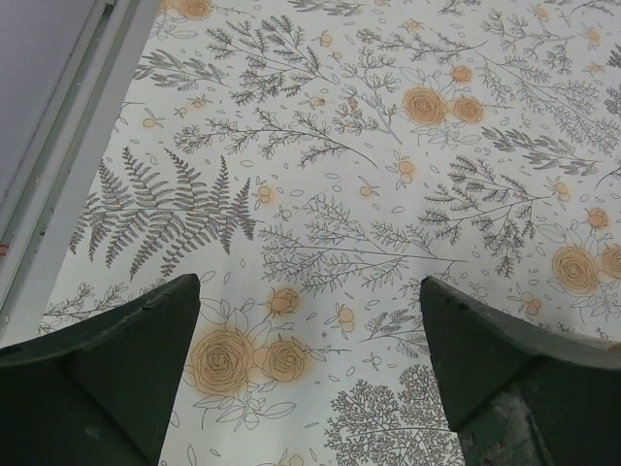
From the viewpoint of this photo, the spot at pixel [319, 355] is 25.5 centimeters away.
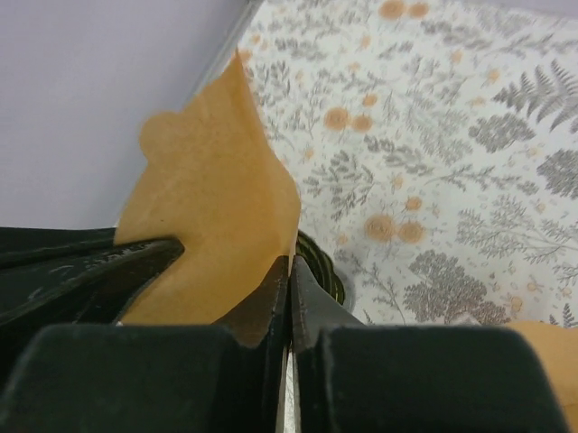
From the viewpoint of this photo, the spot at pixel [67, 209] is 59.1 centimeters away.
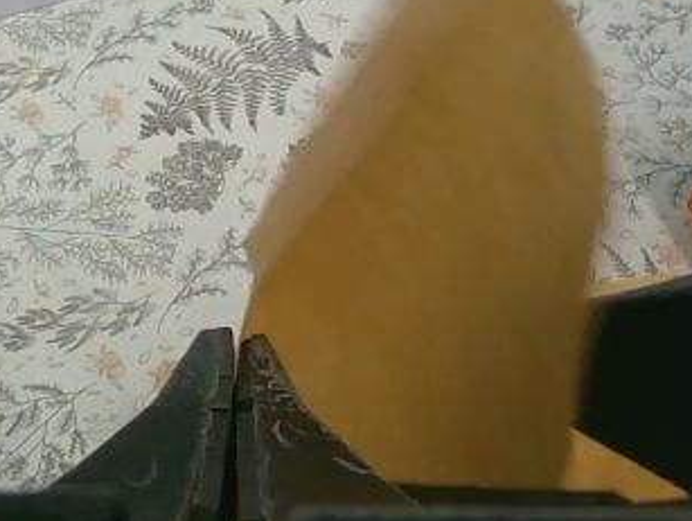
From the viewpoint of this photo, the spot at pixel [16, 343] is 53.7 centimeters away.
